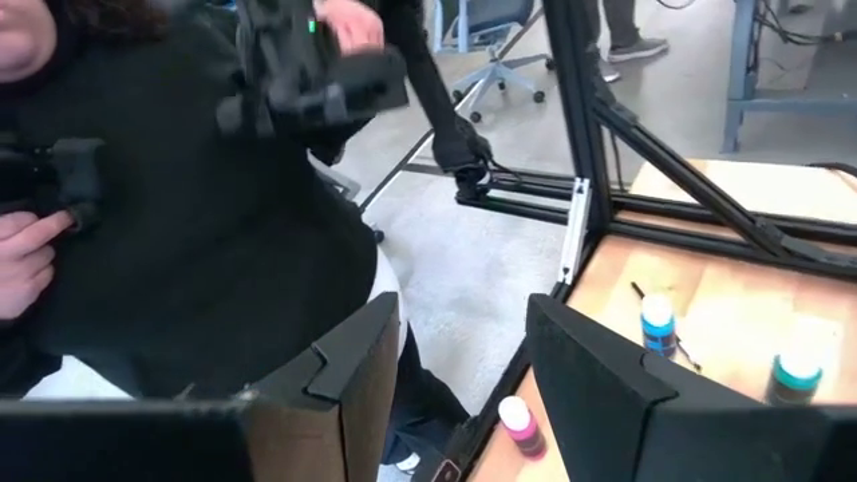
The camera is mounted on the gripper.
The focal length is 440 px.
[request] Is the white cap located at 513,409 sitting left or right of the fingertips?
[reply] Right
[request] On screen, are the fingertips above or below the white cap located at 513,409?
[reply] Above
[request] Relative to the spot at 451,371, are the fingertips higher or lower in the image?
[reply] Higher
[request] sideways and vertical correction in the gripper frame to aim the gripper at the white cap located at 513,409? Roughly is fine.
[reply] Right 8 cm; down 26 cm
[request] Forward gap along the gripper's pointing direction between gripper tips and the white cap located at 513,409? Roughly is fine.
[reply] About 25 cm
